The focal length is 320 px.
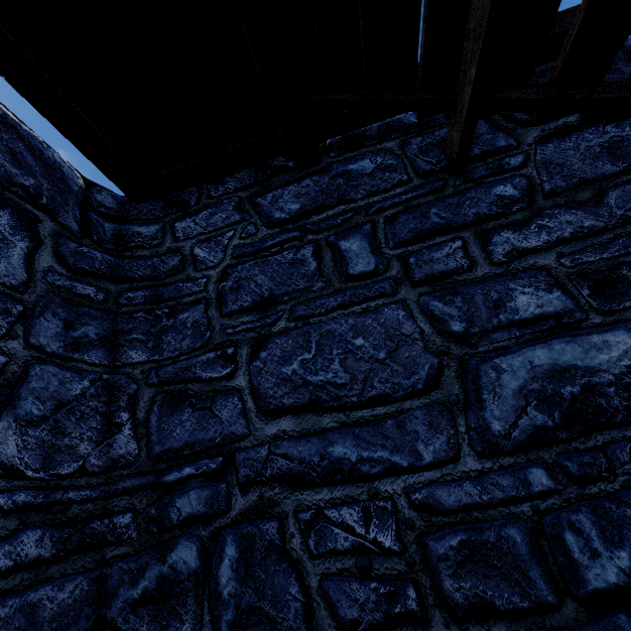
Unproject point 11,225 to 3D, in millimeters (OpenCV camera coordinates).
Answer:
(-1901, -566, 2013)

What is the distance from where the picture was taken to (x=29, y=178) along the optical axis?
2.24 meters

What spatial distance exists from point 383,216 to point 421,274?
0.58 meters

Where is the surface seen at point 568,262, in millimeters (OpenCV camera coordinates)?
(1605, -339, 2048)

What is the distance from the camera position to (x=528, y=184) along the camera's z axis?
7.58 feet

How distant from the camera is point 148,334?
2.49 m

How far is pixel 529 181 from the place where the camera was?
7.61ft

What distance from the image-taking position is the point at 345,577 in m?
1.69

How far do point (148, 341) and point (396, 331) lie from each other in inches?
72.6

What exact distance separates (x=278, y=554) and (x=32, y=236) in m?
2.52

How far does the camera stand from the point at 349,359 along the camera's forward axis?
211 centimetres

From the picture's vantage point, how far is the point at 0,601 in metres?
1.47

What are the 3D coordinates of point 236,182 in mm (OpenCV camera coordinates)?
(-725, -1217, 2946)

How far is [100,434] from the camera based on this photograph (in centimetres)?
211

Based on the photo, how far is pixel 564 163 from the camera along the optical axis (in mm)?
2312

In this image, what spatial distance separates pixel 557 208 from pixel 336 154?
174cm

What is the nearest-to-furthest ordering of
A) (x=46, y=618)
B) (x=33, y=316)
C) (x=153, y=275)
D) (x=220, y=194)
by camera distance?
1. (x=46, y=618)
2. (x=33, y=316)
3. (x=153, y=275)
4. (x=220, y=194)

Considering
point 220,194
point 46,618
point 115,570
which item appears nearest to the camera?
point 46,618

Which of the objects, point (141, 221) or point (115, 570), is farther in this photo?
point (141, 221)

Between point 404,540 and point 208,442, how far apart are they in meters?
1.29

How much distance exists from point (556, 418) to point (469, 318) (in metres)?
0.70

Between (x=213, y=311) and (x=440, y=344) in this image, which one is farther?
(x=213, y=311)

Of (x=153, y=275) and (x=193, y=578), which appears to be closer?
(x=193, y=578)
